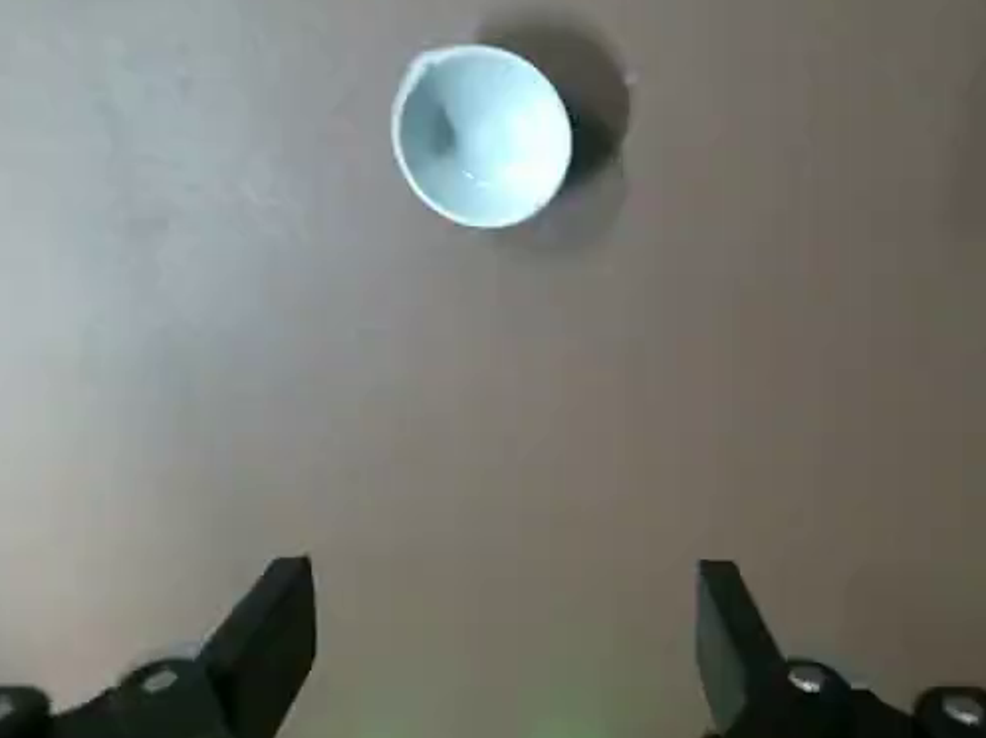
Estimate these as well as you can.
**Tell me whether the crucible at (485, 131) is left or right of the end effector.**
Left.

**Would the crucible at (485, 131) remain out ahead of the end effector after it moves 26 cm forward? Answer yes or no.**
No.

**For the gripper to line up with the crucible at (485, 131), what vertical move in the end effector's frame is needed, in centimeters?**
Up 10.5 cm.

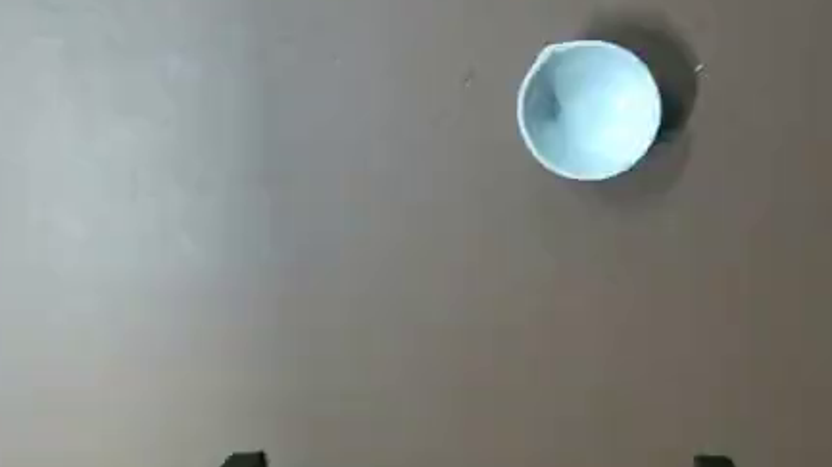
**Tell me whether the crucible at (590, 110) is left or right of the end effector.**
Right.

**Would the crucible at (590, 110) remain out ahead of the end effector after it moves 50 cm forward? Answer yes or no.**
No.

**For the gripper to line up with the crucible at (590, 110), what vertical move in the end effector's frame is needed, in centimeters?**
Up 7.6 cm.

